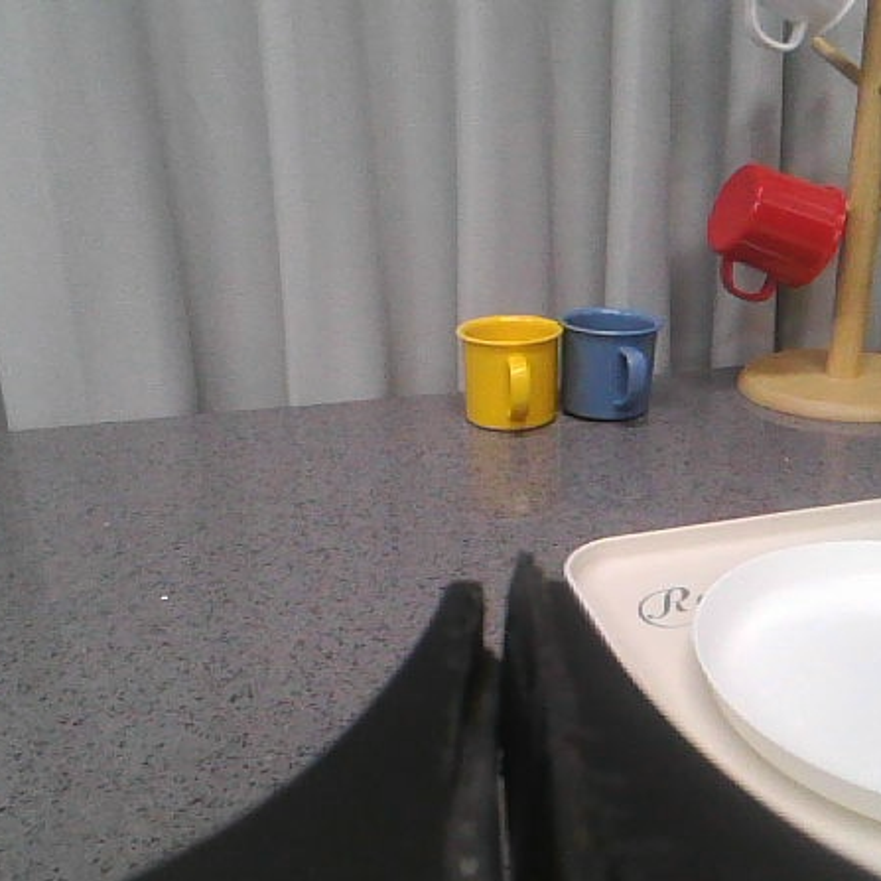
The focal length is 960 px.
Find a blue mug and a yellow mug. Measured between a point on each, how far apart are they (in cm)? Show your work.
Blue mug: pixel (609, 343), depth ~ 68.5 cm
Yellow mug: pixel (507, 349), depth ~ 66.5 cm
Difference in the image plane ~ 7.3 cm
Depth difference = 68.5 - 66.5 = 2.0 cm
Straight-line distance = sqrt(difference in the image plane**2 + depth difference**2) = sqrt(7.3**2 + 2.0**2) = 7.6 cm
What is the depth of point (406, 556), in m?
0.518
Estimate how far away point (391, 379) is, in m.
0.781
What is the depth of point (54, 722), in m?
0.391
